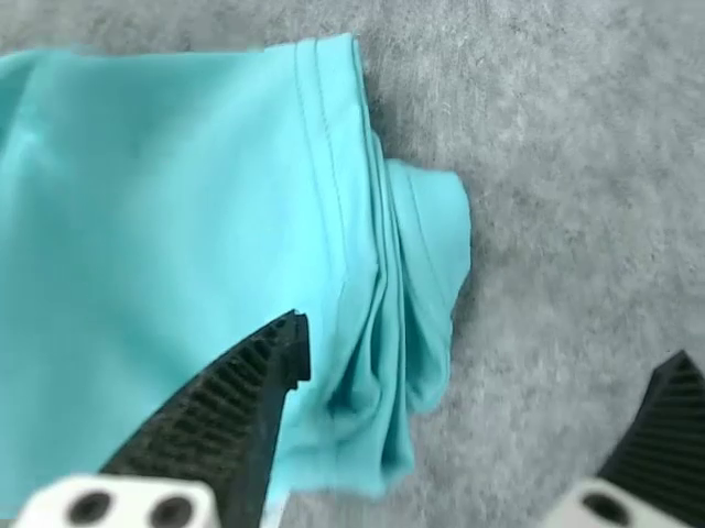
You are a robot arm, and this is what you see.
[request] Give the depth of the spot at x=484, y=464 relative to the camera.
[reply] 19.1 cm
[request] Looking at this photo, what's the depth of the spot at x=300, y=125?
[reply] 16.4 cm
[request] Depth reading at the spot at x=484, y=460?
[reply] 19.1 cm
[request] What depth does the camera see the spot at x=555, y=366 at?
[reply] 18.8 cm
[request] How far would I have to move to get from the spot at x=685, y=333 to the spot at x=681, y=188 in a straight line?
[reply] 5.4 cm
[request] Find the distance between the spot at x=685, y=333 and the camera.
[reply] 18.6 cm
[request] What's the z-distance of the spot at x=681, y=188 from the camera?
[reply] 18.1 cm
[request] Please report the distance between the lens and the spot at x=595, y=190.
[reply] 18.0 cm
